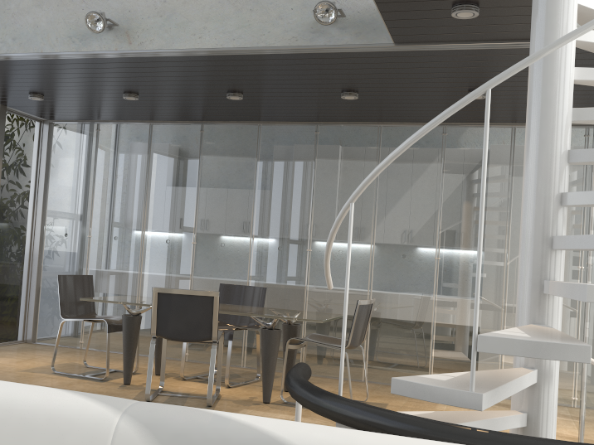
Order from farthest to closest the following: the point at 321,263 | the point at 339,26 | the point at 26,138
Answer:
the point at 26,138 > the point at 321,263 > the point at 339,26

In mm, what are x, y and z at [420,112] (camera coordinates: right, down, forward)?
(1168, -1049, 7062)

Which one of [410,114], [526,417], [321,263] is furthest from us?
[321,263]

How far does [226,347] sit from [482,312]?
2739mm

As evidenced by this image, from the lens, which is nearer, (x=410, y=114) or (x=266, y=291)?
(x=410, y=114)

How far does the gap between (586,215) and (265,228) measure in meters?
3.22

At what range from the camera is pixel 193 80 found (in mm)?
6313

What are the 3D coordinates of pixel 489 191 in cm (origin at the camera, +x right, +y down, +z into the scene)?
(191, -31, 741)

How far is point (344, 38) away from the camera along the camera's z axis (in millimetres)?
5039

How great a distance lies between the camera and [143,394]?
6.10 meters

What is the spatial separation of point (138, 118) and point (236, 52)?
3287mm

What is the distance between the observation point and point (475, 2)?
4109 millimetres

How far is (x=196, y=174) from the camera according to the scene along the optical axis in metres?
8.22

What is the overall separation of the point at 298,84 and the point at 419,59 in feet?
4.25

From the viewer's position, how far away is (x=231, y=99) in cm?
699

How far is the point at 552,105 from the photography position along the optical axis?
11.2ft

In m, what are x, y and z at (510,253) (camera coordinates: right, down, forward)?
(2.10, 0.30, 7.34)

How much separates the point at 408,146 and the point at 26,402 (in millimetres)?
1643

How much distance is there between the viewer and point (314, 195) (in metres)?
7.85

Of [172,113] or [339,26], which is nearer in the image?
[339,26]

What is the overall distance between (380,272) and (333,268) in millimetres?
486

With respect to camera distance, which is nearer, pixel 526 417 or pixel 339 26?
pixel 526 417

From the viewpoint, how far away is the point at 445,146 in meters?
7.52
